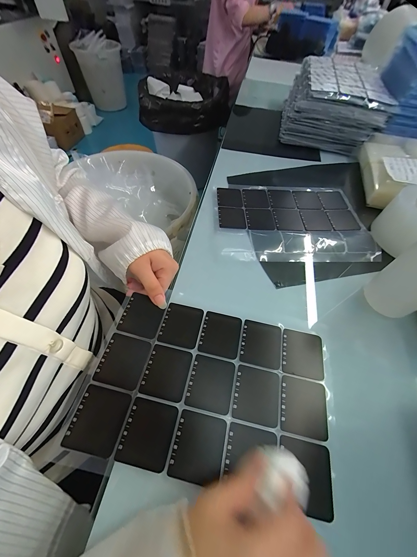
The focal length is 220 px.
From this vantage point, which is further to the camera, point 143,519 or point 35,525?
point 35,525

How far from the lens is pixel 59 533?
222mm

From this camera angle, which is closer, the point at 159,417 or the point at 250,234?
the point at 159,417

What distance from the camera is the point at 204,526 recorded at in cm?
14.7

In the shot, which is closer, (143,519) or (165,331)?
(143,519)

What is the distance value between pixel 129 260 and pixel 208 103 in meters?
1.273

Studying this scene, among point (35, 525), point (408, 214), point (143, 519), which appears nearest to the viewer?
point (143, 519)

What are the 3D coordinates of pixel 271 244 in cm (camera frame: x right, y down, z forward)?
(10.3, -5.6, 35.7)

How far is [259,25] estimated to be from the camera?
130.1cm

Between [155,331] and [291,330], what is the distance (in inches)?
7.07

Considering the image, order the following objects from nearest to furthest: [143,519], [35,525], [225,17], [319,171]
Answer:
[143,519] < [35,525] < [319,171] < [225,17]

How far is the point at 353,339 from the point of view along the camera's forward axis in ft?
1.286

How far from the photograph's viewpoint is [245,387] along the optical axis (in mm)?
249

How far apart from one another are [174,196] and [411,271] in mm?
808

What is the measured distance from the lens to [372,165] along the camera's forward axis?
43.2 cm

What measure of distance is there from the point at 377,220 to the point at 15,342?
0.537m

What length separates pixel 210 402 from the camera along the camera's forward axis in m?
0.240

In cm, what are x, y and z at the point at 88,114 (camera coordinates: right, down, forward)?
(-105.5, -144.4, 191.1)

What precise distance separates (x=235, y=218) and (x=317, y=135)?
0.328 metres

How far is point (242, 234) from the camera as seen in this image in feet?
1.226

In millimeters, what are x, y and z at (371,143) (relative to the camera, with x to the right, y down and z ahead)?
(374, -311, 499)

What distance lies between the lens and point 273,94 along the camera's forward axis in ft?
2.463

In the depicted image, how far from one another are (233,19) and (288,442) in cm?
177.5
